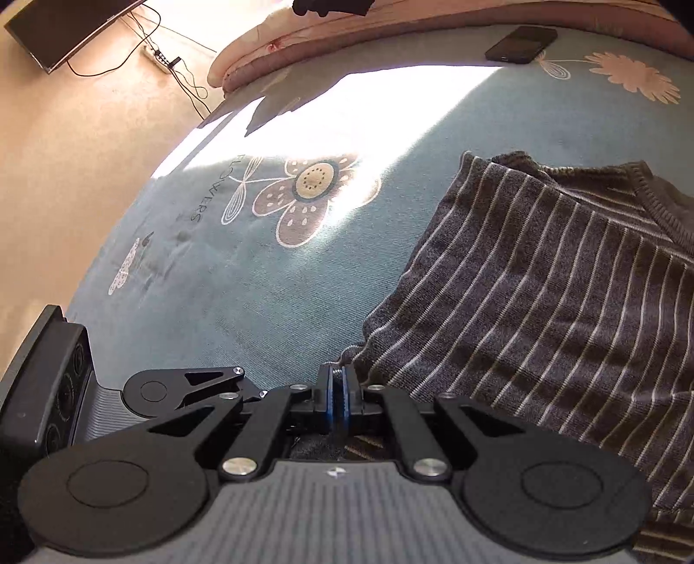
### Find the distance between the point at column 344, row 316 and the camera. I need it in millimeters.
That's 248 millimeters.

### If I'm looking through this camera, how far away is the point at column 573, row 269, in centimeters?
About 17.0 centimeters from the camera.

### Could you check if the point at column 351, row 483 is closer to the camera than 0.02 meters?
No

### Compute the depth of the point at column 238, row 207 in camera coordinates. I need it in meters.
Roughly 0.413 meters.

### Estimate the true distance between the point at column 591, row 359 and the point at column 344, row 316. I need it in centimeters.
My estimate is 17.9 centimeters.

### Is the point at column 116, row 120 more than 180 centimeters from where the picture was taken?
No

